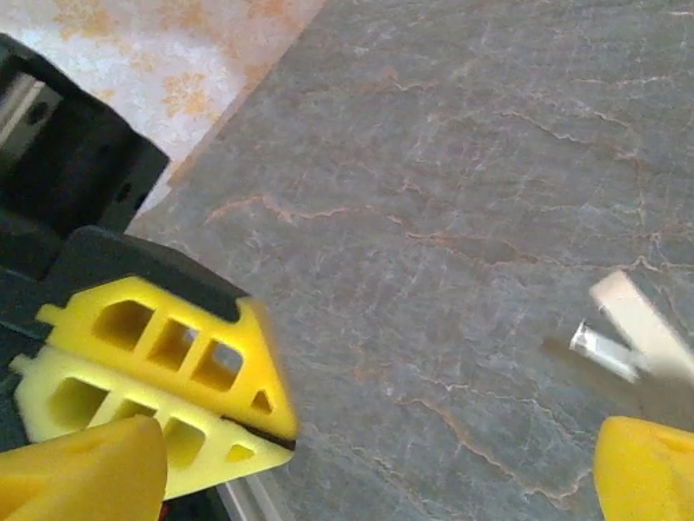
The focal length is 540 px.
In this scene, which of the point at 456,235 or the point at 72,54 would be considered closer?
the point at 456,235

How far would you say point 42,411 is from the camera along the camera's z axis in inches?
4.55

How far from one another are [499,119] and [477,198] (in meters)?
0.06

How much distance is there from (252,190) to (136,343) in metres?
0.40

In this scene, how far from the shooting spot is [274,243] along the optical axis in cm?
45.3

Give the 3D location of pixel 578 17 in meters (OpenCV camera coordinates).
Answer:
(0.161, -0.169, 0.358)

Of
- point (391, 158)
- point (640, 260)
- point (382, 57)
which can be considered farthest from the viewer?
point (382, 57)

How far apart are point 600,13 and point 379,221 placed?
0.21 meters

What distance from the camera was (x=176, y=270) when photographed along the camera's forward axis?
0.12 meters

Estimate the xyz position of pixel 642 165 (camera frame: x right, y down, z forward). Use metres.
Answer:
(0.164, -0.053, 0.288)

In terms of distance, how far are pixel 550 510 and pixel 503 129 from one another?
23.2 cm

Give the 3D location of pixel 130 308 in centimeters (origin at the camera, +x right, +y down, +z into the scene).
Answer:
(-4.8, 1.1, 12.3)

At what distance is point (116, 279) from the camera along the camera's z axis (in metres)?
0.12

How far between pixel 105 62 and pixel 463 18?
0.36 metres

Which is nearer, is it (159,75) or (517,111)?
(517,111)

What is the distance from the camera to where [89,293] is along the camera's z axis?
0.11m

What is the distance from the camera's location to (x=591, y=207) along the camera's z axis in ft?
0.97

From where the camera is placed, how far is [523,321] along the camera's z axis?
0.29m

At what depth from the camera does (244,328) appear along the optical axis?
0.13 metres

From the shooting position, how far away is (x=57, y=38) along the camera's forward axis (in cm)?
51.8

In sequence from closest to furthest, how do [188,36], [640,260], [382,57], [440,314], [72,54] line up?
[640,260]
[440,314]
[382,57]
[72,54]
[188,36]

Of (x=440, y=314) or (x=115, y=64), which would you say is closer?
(x=440, y=314)

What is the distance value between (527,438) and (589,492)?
1.45 inches
